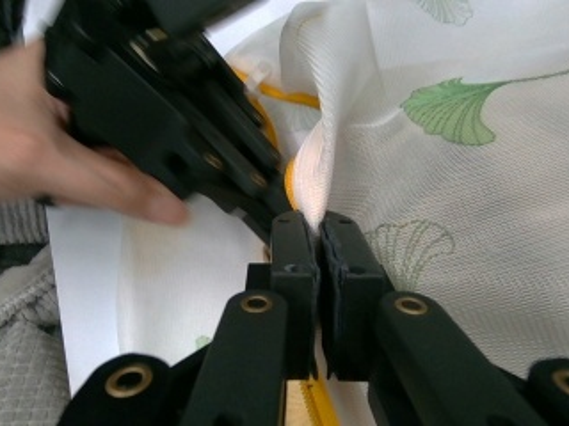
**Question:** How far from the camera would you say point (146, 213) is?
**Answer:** 167 mm.

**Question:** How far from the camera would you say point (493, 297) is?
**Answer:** 145 mm.

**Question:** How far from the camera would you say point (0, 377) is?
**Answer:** 212 mm.

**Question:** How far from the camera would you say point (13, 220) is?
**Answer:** 278 mm.

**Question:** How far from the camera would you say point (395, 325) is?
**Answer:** 64 mm.

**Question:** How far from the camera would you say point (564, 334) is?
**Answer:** 139 mm.

